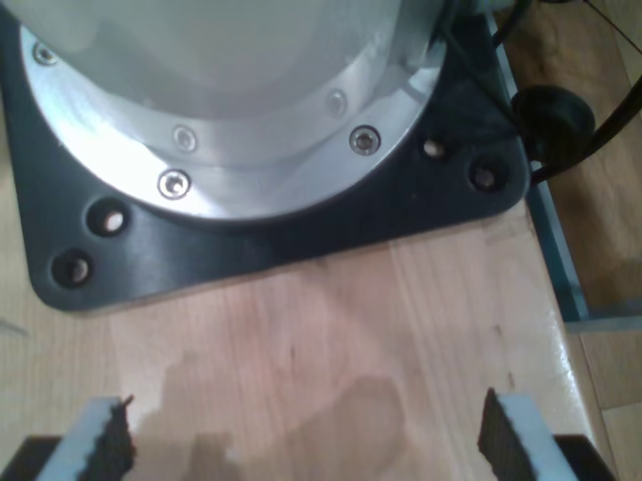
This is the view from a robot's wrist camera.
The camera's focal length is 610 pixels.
(1) From the camera, how far is the dark plate seen at x=300, y=230 (mm)? Format: JSON
Solution: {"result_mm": 180}
(2) What's the distance from my viewpoint to the spot at x=280, y=327 (mm)? Format: JSON
Solution: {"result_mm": 180}
(3) Where along the depth axis is the spot at x=147, y=165, counting from the camera (mm)? Format: JSON
Solution: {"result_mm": 170}
(4) Distance of the dark plate seen at x=300, y=230 relative to the spot at x=175, y=171 (mm)? Format: JSON
Solution: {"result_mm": 39}
